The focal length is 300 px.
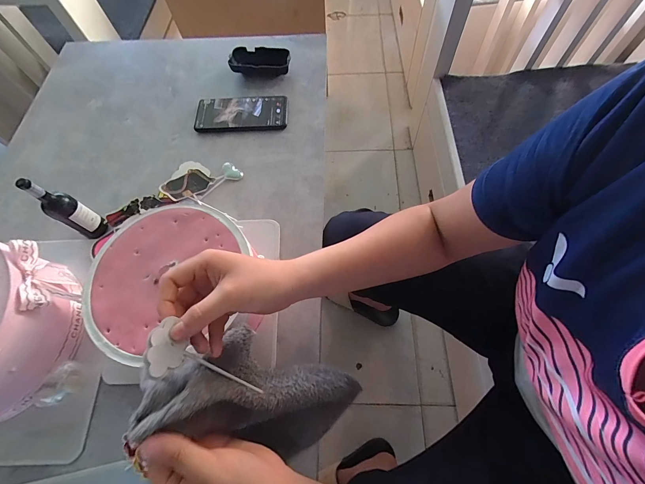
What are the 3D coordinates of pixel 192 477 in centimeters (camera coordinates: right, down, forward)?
(-8.9, 16.1, 20.7)

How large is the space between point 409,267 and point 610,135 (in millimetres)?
202

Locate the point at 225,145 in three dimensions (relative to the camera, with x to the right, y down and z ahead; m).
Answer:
(-0.160, -0.159, 0.499)

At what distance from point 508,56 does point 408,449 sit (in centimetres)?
138.7

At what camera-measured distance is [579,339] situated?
0.745ft

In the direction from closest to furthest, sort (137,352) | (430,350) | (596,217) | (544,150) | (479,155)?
(596,217) → (544,150) → (137,352) → (479,155) → (430,350)

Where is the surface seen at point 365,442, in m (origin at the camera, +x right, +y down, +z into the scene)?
(0.101, 0.474, 0.716)

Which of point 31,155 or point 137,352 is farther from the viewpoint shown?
point 31,155

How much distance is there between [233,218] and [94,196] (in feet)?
0.754

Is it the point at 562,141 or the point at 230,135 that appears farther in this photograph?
the point at 230,135

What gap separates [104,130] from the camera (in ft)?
1.712

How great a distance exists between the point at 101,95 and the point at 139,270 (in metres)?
0.431

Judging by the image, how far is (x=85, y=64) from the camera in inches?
23.46

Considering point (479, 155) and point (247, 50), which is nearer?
point (247, 50)

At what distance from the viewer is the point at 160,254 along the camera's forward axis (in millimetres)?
335

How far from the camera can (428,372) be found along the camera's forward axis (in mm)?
785

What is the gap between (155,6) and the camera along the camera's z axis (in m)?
0.908

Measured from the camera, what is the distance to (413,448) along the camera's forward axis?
2.313ft

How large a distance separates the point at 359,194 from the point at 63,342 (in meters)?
0.840

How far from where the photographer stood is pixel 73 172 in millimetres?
495

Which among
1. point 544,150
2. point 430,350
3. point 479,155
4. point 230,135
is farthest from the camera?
point 430,350

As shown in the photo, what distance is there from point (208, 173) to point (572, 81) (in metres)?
0.958

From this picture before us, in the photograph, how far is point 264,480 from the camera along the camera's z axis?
220mm
